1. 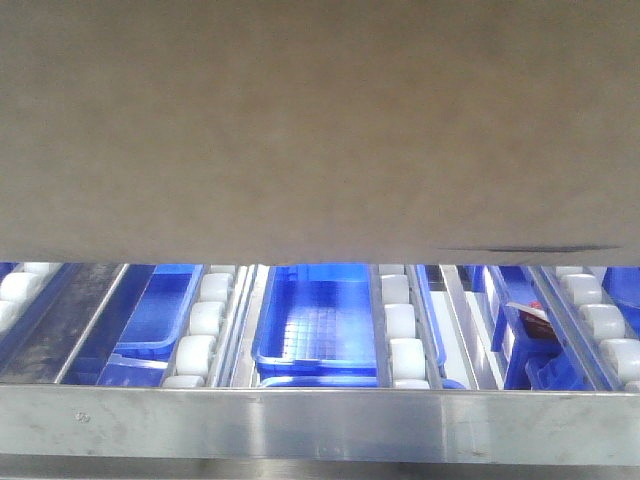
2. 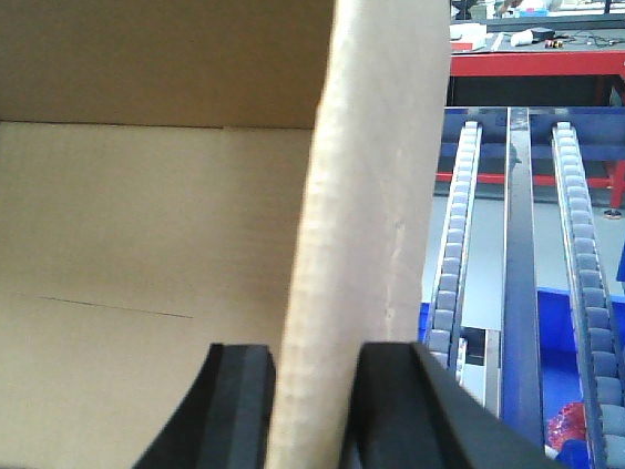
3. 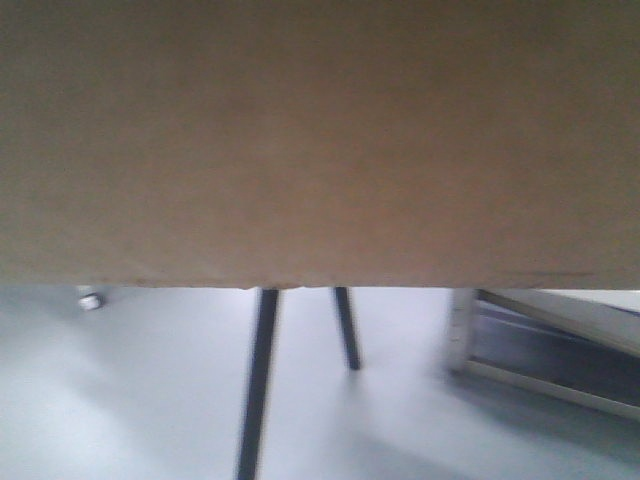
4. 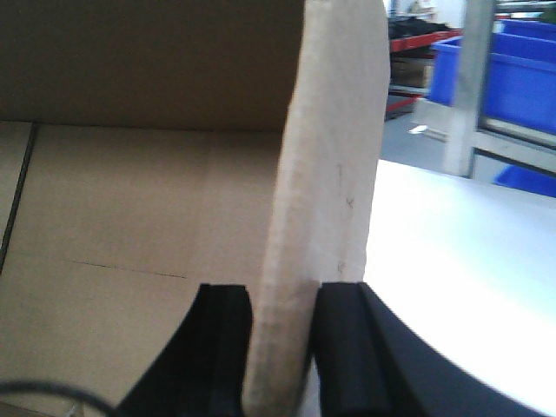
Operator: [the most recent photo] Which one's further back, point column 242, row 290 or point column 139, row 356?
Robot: point column 139, row 356
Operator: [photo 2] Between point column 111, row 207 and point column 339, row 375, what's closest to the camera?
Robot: point column 339, row 375
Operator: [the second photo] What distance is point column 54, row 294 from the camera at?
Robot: ~37.3 cm
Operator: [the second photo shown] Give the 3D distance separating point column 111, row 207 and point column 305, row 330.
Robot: ~32.4 cm
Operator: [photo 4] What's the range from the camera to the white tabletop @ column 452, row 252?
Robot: ~73.5 cm
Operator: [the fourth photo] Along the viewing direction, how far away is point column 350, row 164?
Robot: ~14.3 cm
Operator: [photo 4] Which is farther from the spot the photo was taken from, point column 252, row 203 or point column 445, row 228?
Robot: point column 445, row 228
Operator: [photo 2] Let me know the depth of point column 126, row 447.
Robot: ~32.7 cm
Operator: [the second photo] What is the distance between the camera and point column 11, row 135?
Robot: ~40.4 cm
